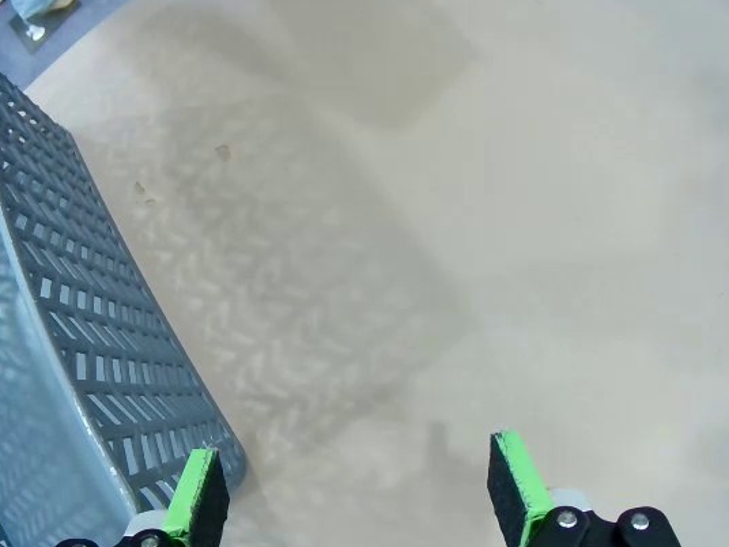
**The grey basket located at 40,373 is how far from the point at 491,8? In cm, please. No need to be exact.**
It comes to 38 cm.

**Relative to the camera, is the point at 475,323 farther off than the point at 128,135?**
no

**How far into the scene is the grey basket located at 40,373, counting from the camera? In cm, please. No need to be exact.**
Roughly 26 cm from the viewpoint.

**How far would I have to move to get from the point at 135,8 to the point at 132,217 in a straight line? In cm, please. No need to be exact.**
Close to 18 cm.

